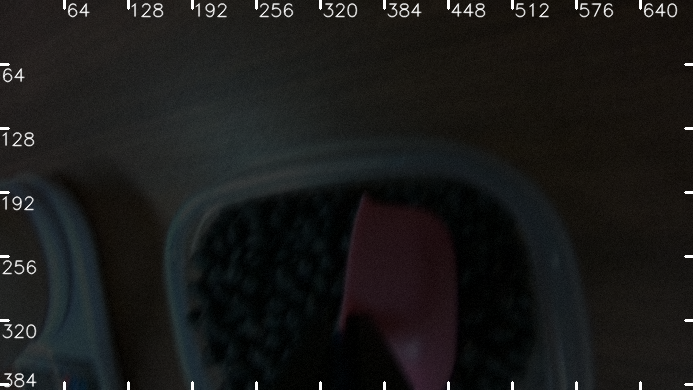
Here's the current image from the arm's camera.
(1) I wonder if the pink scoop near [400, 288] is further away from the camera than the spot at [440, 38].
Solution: nope
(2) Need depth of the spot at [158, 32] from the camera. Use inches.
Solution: Maybe 10.3 in.
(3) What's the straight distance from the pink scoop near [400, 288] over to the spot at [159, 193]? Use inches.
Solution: I get 8.8 in.
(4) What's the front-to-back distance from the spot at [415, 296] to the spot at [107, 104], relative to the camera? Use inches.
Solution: Close to 6.9 in.
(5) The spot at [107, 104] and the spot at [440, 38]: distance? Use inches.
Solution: I get 10.2 in.
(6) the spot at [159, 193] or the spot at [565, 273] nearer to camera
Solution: Going with the spot at [565, 273].
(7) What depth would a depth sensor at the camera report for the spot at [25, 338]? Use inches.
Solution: Roughly 11.0 in from the viewpoint.
